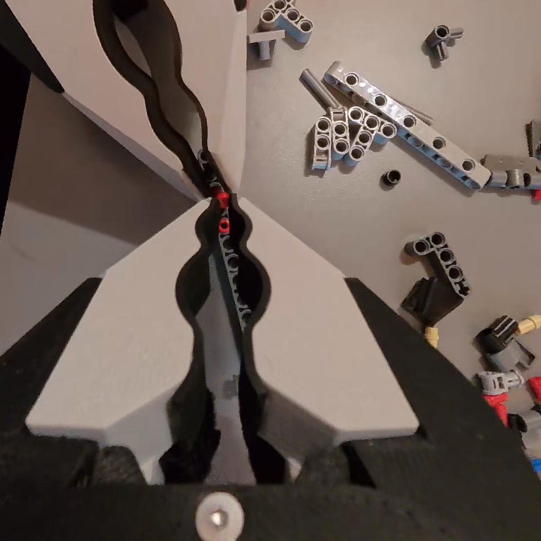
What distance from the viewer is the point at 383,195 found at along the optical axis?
19.1cm

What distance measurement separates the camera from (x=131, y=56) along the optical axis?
17.8cm

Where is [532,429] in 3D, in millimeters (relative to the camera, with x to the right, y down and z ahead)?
(107, 64, 190)

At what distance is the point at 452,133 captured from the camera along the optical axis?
0.647 ft

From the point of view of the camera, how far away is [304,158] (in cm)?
18.7

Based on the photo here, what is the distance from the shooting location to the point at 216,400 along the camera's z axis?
17.6 centimetres

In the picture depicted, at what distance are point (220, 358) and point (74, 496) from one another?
12.6cm

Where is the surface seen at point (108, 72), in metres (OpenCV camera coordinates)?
(-0.050, -0.061, 0.115)

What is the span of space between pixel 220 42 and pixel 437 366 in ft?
0.34

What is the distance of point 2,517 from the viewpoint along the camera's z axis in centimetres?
4.8

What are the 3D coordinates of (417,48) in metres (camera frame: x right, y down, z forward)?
(0.069, -0.108, 0.197)

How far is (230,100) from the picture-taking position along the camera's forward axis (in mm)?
127

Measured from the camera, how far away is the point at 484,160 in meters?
0.20

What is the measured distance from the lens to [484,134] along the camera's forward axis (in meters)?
0.20
